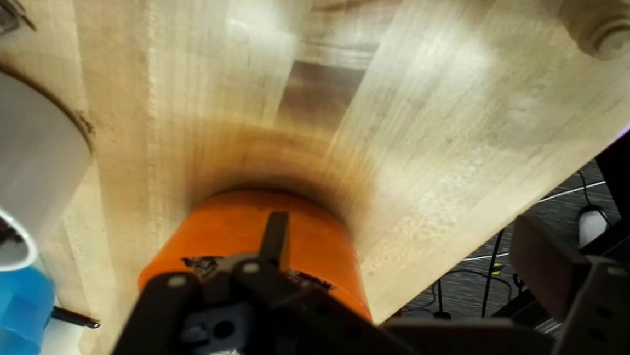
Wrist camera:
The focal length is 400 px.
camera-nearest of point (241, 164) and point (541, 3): point (541, 3)
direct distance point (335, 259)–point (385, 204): 1.6 inches
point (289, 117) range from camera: 6.6 inches
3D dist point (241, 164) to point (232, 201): 0.8 inches
